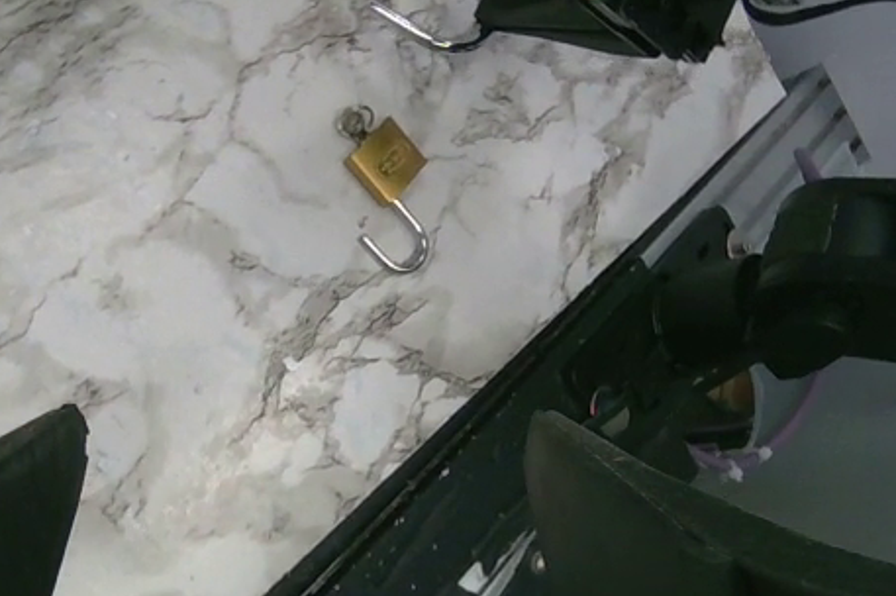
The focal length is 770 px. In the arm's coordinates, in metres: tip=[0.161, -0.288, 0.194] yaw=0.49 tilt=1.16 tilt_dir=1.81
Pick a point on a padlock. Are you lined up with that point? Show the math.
Padlock: pixel (385, 159)
Spot straight below the gripper: (98, 469)
Gap right in the picture ≈ 0.127 m
Gap up in the picture ≈ 0.155 m
Picture right, in the arm's axes = (cos(yaw), sin(yaw)) = (cos(0.49), sin(0.49)) = (0.882, 0.471)
Picture up, in the arm's axes = (-sin(yaw), cos(yaw)) = (-0.471, 0.882)
Move = gap right · picture right + gap up · picture up = 0.127 · (0.882, 0.471) + 0.155 · (-0.471, 0.882) = (0.039, 0.197) m
Goal = tip + move = (0.161, -0.288) + (0.039, 0.197) = (0.200, -0.091) m
Distance to move = √(0.039² + 0.197²) = 0.201 m
Lined up (within 0.02 m)? 0.201 ≥ 0.02, so no
